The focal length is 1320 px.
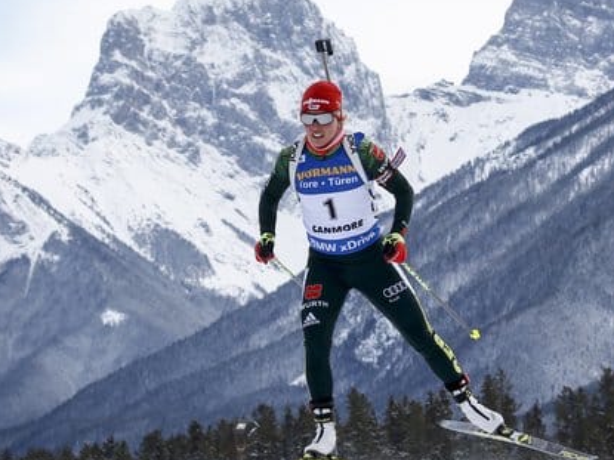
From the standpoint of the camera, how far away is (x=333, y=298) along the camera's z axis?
14481mm

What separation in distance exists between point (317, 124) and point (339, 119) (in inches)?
12.1

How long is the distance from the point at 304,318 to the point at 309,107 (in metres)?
2.32

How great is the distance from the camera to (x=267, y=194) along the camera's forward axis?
599 inches

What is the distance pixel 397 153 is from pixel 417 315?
1.79 meters

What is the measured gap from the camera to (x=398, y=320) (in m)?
14.3

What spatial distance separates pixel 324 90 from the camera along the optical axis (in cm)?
1431

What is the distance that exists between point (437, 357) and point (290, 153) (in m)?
2.77

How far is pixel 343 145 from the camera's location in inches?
561

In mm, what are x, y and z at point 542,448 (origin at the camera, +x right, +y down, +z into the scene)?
(2684, 2499, 15006)

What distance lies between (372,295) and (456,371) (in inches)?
53.1

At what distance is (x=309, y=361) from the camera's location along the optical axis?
568 inches

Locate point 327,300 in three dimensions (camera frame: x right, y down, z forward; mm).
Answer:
(226, 775, 14428)

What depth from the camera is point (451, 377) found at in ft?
48.0

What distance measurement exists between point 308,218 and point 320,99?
1328mm

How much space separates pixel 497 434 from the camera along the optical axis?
590 inches

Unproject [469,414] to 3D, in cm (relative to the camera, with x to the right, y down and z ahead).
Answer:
(184, 209, 1490)

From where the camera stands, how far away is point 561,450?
15139 mm
